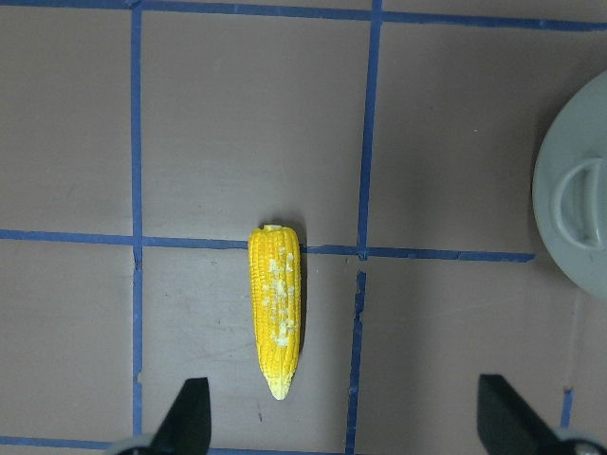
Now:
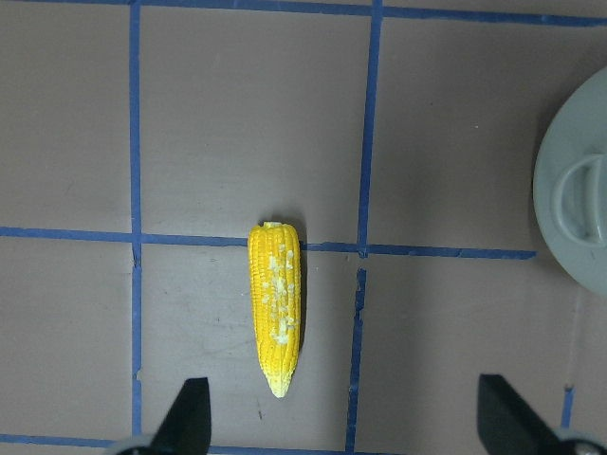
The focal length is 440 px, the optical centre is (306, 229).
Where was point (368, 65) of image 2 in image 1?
[368, 69]
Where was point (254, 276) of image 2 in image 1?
[255, 278]
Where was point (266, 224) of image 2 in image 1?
[266, 227]
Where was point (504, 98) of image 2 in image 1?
[503, 101]
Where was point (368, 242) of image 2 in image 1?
[368, 244]
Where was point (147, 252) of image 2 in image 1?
[148, 255]
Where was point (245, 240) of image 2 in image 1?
[245, 243]
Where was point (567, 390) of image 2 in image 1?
[566, 391]
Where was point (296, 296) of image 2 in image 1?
[296, 298]
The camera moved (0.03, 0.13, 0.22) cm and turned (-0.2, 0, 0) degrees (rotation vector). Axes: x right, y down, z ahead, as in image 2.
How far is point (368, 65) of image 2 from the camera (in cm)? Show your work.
Same point in image 1: (368, 69)
Lens distortion: small
Without the rotation = (368, 69) rotated by (0.2, 0, 0) degrees = (368, 67)
Parallax in y = 67 - 65 = 2 px, too small to triangulate
Depth: about 43.7 cm
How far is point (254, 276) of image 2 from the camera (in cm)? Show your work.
Same point in image 1: (255, 278)
Lens distortion: small
Without the rotation = (255, 278) rotated by (0.2, 0, 0) degrees = (255, 276)
Parallax in x = 255 - 254 = 1 px, too small to triangulate
Depth: about 42.5 cm
